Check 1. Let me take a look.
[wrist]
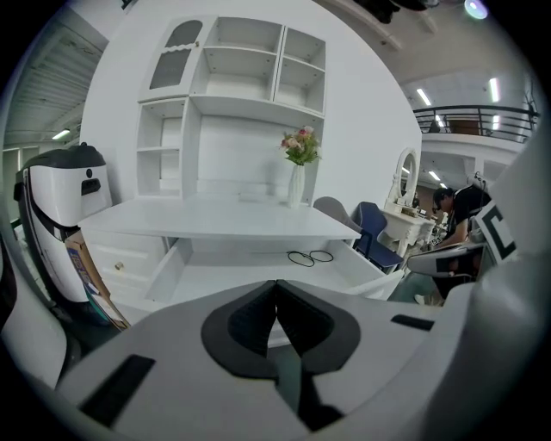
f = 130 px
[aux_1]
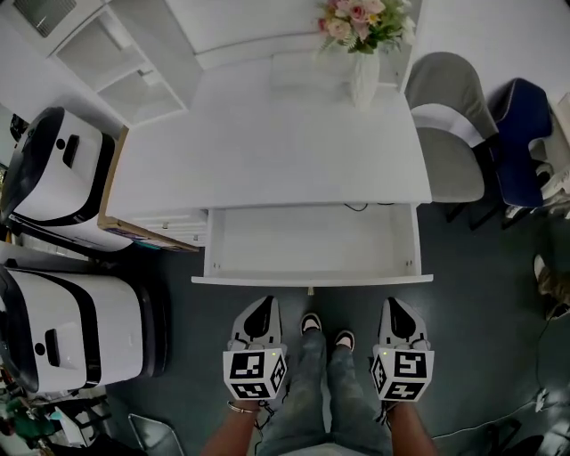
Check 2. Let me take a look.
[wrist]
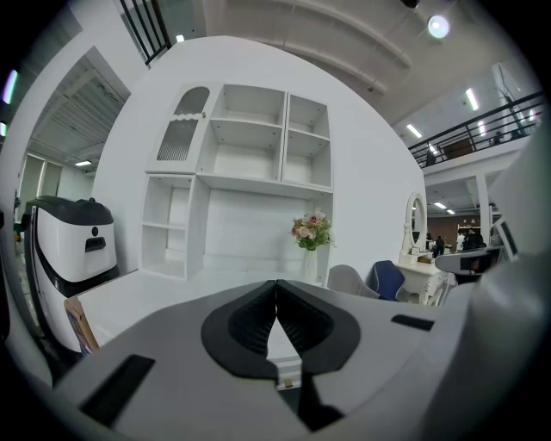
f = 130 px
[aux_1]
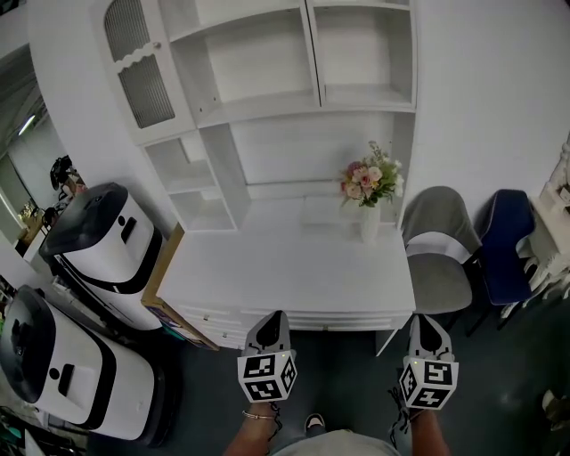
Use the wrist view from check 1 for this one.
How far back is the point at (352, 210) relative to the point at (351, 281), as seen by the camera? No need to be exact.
about 786 mm
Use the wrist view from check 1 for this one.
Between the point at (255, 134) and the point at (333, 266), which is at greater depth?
the point at (255, 134)
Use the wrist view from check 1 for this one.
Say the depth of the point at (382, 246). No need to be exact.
about 1102 mm
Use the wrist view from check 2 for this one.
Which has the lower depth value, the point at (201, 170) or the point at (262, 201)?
the point at (201, 170)
